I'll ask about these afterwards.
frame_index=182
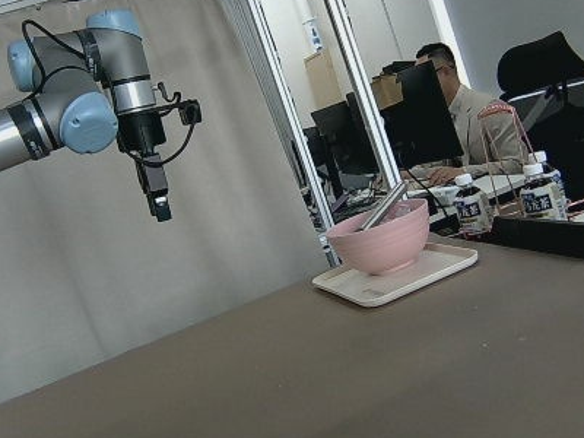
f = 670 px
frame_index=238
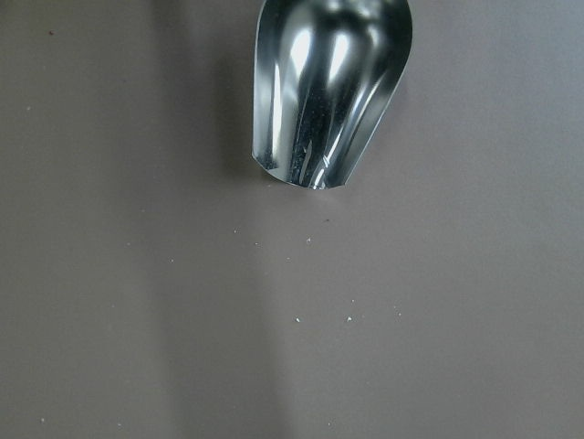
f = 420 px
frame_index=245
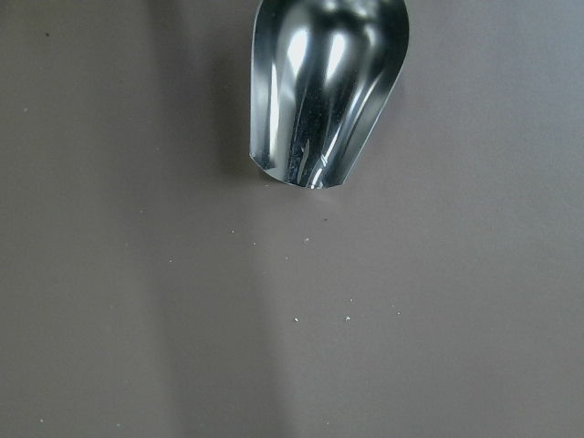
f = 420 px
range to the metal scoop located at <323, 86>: 0.9 ft
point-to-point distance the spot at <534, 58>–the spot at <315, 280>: 0.7 ft
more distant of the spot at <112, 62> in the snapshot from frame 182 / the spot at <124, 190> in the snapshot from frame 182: The spot at <124, 190> in the snapshot from frame 182
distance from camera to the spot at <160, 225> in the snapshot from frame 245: 1.1 ft
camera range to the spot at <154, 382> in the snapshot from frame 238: 1.1 ft
